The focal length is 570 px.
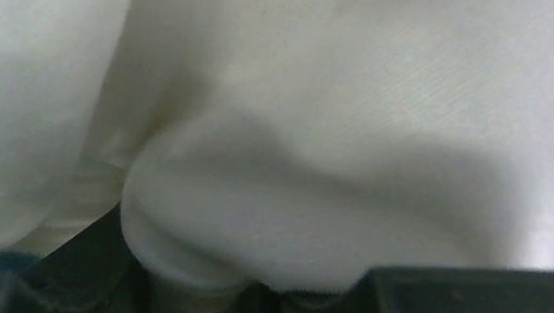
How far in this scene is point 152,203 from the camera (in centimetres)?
10.0

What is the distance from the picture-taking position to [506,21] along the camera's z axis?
0.111 meters

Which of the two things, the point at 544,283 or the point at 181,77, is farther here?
the point at 181,77

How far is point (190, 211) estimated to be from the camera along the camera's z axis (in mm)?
97

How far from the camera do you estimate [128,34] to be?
10.5 cm

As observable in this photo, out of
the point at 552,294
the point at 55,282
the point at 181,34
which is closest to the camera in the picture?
the point at 552,294

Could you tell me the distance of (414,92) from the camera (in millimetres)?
109

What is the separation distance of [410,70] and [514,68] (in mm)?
21

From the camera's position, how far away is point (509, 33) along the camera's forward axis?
0.367 feet

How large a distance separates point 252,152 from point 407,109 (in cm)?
3.0

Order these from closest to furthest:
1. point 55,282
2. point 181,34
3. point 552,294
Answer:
point 552,294
point 55,282
point 181,34

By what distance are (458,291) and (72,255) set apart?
2.45 inches

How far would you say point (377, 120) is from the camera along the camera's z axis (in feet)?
0.355

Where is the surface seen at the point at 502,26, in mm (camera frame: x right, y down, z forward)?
(43, -25, 111)

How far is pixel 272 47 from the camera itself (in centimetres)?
10.6

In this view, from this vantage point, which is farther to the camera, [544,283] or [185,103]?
[185,103]

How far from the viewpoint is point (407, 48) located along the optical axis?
0.356 ft

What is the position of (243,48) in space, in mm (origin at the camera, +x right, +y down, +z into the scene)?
(-6, -21, 106)

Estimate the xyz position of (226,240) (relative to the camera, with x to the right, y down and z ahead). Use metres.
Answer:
(-0.008, 0.014, 0.094)

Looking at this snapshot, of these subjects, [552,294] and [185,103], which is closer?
[552,294]

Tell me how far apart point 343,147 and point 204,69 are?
30 millimetres

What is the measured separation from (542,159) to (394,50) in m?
0.039
